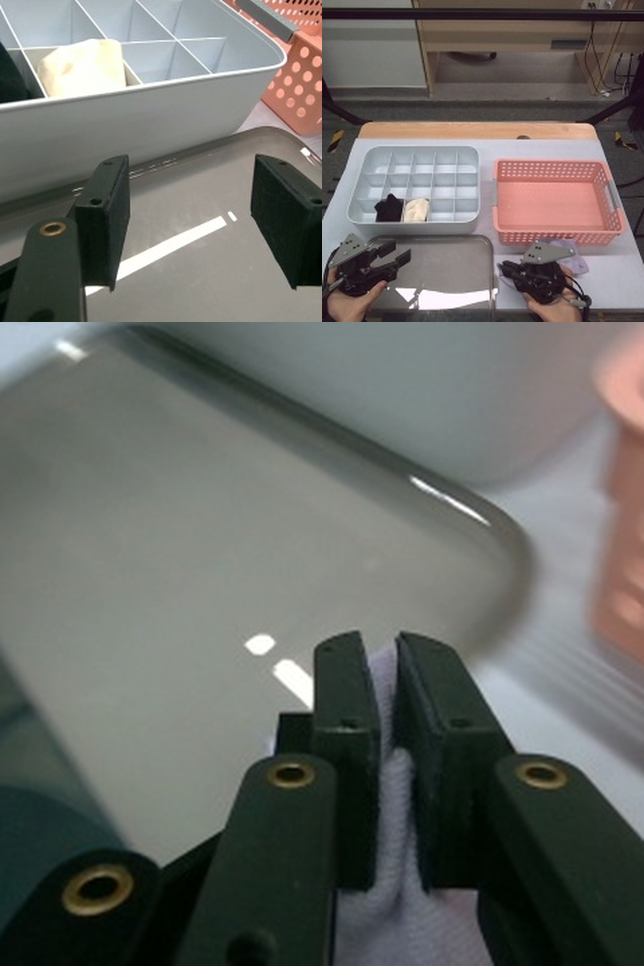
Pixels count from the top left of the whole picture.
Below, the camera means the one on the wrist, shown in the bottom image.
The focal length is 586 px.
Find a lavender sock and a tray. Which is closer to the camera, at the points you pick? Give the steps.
Lavender sock: pixel (387, 857), depth ≈ 8.4 cm
Tray: pixel (165, 535), depth ≈ 24.2 cm
Comparison: 8.4 < 24.2
Closer to the camera: lavender sock
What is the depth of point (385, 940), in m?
0.083
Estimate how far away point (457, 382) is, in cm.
18.8
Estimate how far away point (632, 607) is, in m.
0.160
